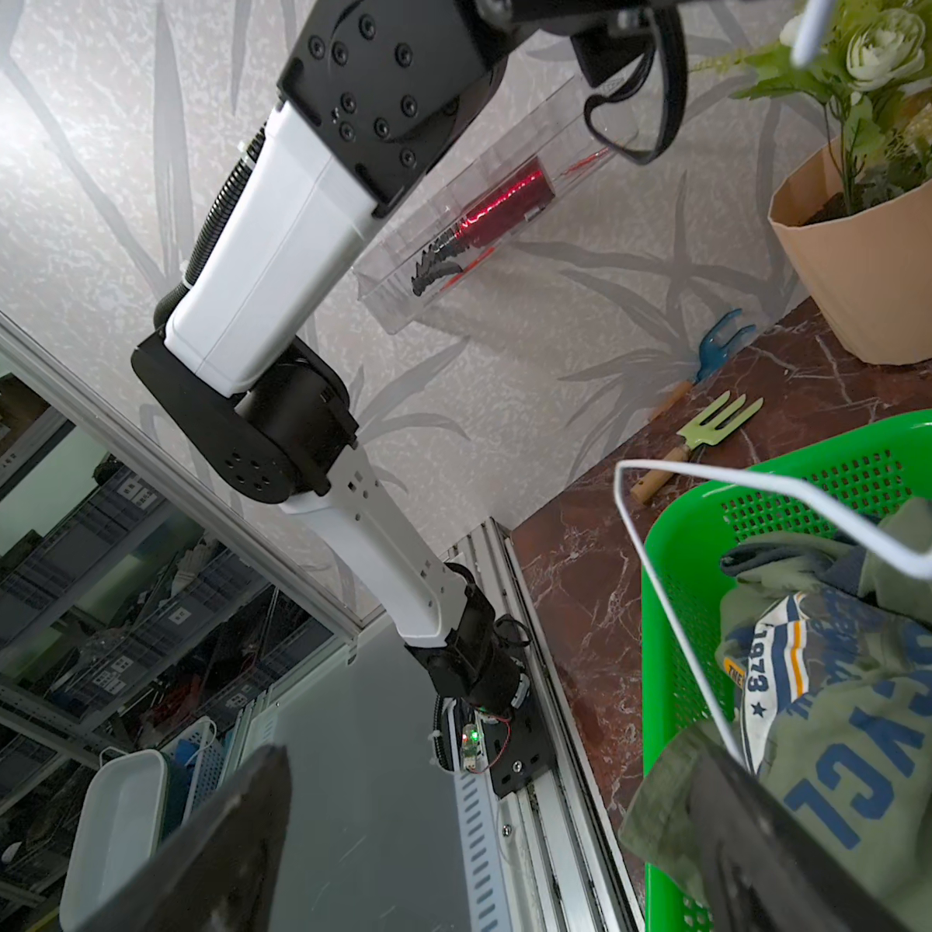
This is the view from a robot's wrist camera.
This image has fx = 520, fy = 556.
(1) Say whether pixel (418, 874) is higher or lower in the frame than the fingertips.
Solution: lower
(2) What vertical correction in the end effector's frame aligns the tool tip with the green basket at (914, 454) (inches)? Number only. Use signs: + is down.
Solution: 3.1
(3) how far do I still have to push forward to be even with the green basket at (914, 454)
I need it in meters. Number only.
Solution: 0.295
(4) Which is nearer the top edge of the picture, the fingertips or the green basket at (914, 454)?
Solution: the green basket at (914, 454)
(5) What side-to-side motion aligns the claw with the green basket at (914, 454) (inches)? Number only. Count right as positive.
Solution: 12.5
